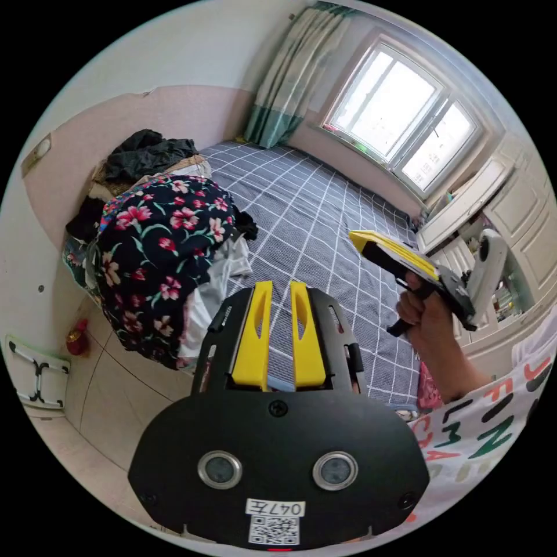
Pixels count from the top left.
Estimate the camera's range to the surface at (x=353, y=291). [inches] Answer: 32.0
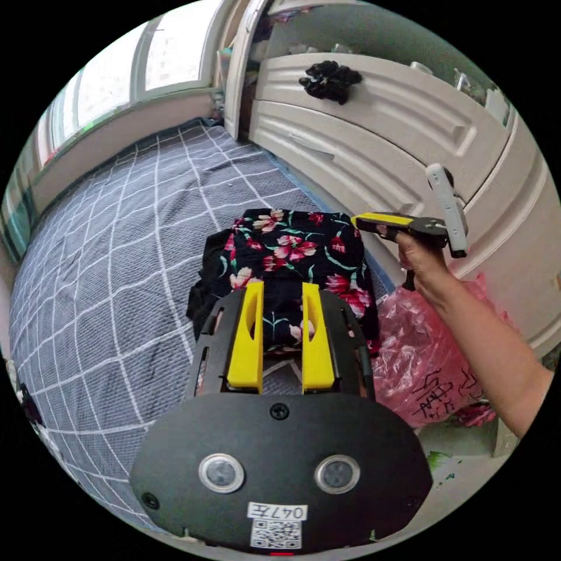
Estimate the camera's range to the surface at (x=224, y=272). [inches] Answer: 12.6
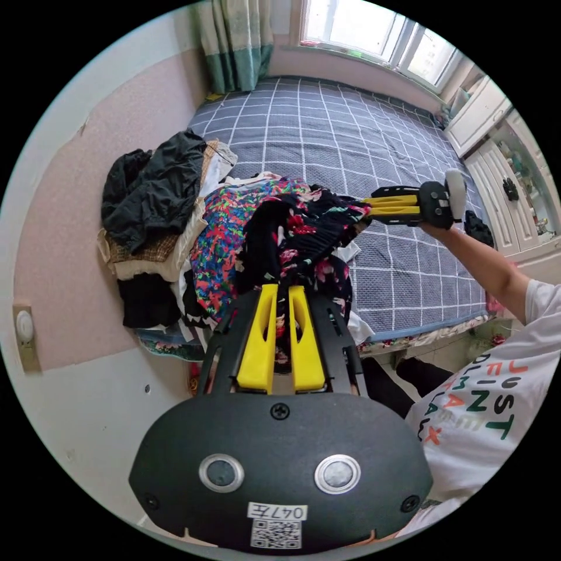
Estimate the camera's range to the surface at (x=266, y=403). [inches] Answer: 1.9
